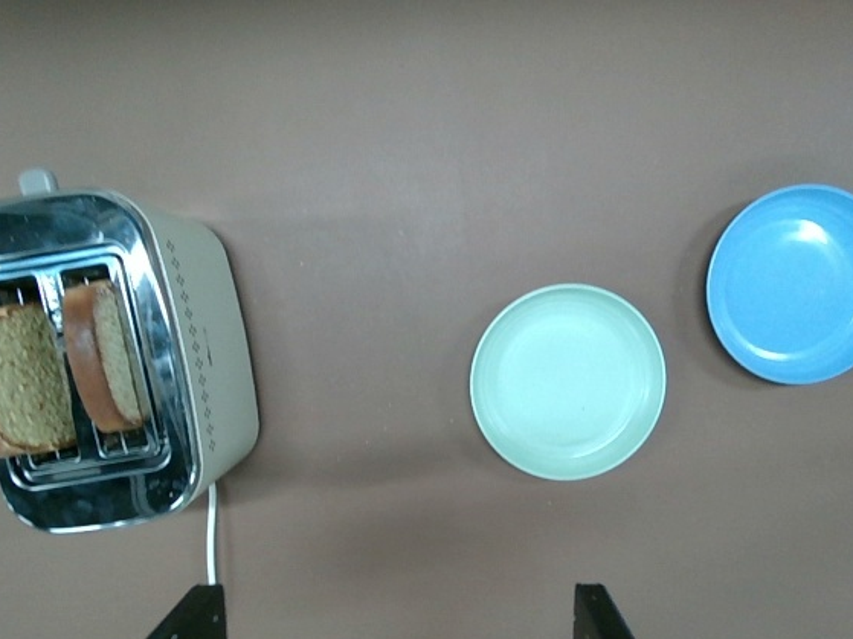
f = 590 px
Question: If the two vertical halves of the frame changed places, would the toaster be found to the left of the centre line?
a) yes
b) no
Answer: b

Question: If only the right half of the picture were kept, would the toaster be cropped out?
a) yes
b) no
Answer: a

